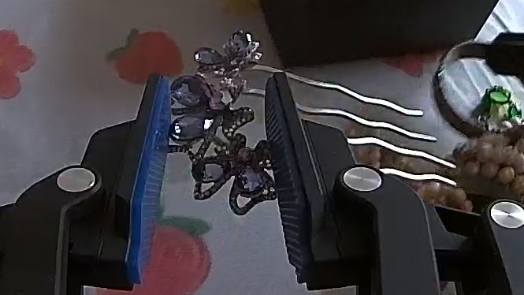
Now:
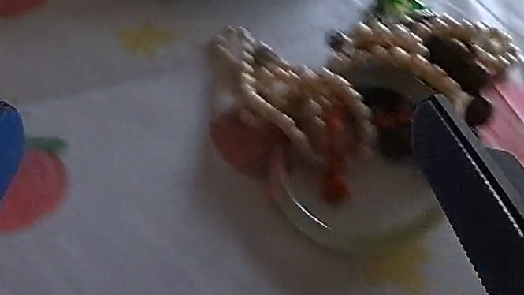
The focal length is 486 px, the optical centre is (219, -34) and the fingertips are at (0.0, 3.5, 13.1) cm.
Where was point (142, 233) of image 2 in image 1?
out of view
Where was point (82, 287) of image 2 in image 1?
out of view
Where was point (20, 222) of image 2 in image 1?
out of view
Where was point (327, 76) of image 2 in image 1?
[446, 186]
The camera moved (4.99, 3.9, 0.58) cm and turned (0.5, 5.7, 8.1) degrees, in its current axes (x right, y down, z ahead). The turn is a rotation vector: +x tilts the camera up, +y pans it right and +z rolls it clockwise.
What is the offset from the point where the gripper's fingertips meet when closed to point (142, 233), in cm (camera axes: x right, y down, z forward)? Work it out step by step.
Same point in image 1: out of view, so can't triangulate
Depth by eye ≈ 14.0 cm
Right of the camera ≈ -2.5 cm
Down from the camera ≈ 8.7 cm
Offset = (right, down, depth) - fingertips = (-2.5, 8.7, 14.0) - (0.0, 3.5, 13.1) = (-2.5, 5.2, 0.9) cm
Would the fingertips close on that exact spot? no
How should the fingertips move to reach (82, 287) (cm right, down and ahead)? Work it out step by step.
Same point in image 1: out of view, so can't triangulate
Depth by eye ≈ 12.3 cm
Right of the camera ≈ -4.3 cm
Down from the camera ≈ 10.0 cm
Offset = (right, down, depth) - fingertips = (-4.3, 10.0, 12.3) - (0.0, 3.5, 13.1) = (-4.3, 6.5, -0.8) cm
Would the fingertips close on that exact spot? no
